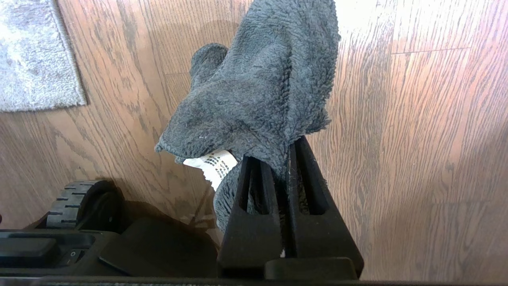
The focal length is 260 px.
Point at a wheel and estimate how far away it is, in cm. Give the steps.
Location: (81, 192)
Endpoints: (64, 187), (86, 212)
Size in the image = sqrt((86 - 64)^2 + (212 - 187)^2) = 33 px
Physical size ≈ 6.0 cm
Distance = focal length * physical size / size in the image = 260 * 6.0 / 33 = 47.3 cm
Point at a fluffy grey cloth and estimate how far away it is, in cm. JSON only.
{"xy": [39, 78], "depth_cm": 40.9}
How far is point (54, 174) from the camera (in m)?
0.50
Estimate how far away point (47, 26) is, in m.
0.39
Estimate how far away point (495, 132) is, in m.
0.43
